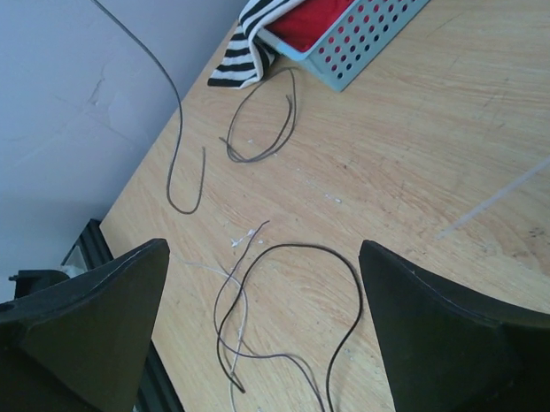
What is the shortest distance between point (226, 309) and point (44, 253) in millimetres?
552

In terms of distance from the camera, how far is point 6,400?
64mm

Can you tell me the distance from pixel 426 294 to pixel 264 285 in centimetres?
32.5

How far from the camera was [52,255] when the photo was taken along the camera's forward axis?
76.1cm

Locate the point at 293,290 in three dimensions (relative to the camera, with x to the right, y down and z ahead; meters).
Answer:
(0.020, 0.090, 0.372)

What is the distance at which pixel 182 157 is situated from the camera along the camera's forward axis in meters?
0.638

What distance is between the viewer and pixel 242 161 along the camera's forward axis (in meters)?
0.507

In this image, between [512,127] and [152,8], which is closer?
[512,127]

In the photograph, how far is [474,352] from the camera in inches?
2.58

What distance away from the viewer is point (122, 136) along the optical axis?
74.6 cm

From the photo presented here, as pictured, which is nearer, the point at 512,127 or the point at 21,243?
the point at 512,127

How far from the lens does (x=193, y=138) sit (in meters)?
0.637

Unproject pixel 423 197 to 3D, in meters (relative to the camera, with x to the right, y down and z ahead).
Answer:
(0.139, -0.008, 0.324)

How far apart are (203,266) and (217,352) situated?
0.408ft

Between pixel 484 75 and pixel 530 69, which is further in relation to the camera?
pixel 484 75

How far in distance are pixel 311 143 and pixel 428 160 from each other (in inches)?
6.02

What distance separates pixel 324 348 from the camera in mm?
325

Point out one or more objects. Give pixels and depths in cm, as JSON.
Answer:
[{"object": "pale straight strip", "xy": [502, 195], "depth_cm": 28.2}]
